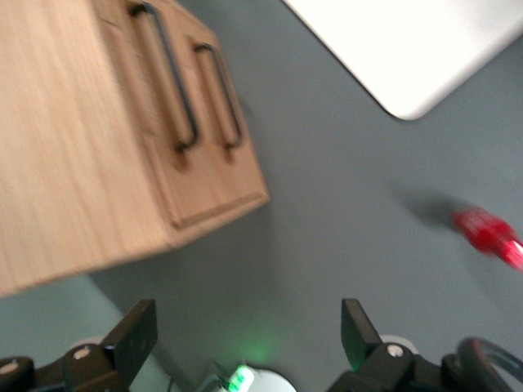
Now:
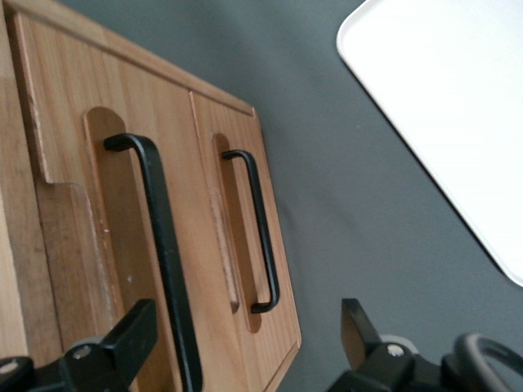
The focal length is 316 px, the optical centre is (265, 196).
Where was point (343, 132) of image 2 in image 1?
[276, 40]
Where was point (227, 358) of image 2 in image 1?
[213, 162]
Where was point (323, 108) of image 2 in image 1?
[260, 25]
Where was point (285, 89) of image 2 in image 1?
[232, 16]
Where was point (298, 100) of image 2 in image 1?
[242, 22]
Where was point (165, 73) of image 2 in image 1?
out of view
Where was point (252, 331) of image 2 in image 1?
[229, 163]
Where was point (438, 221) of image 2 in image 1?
[345, 89]
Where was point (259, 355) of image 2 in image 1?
[235, 177]
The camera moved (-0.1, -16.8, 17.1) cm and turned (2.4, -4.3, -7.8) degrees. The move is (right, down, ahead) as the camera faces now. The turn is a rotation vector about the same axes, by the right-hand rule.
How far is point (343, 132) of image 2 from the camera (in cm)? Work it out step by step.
Same point in image 1: (276, 40)
Lens distortion: small
Without the rotation = (276, 40) rotated by (-2.4, 4.3, 7.8) degrees = (319, 59)
Shift in y = 59 - 132 = -73 px
Pixels from centre = 59 - 196 = -137 px
Depth = (focal length · move down - pixels from centre · move ahead) / shift = (316 · (-16.8) - (-137) · 17.1) / (-73) = (-5308.8 - (-2342.7)) / (-73) = -2966.1 / (-73) = 40.6 cm
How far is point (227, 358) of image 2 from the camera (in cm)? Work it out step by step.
Same point in image 1: (213, 162)
Lens distortion: small
Without the rotation = (213, 162) rotated by (-2.4, 4.3, 7.8) degrees = (241, 170)
Shift in y = 170 - 358 = -188 px
Pixels from centre = 170 - 196 = -26 px
Depth = (focal length · move down - pixels from centre · move ahead) / shift = (316 · (-16.8) - (-26) · 17.1) / (-188) = (-5308.8 - (-444.6)) / (-188) = -4864.2 / (-188) = 25.9 cm
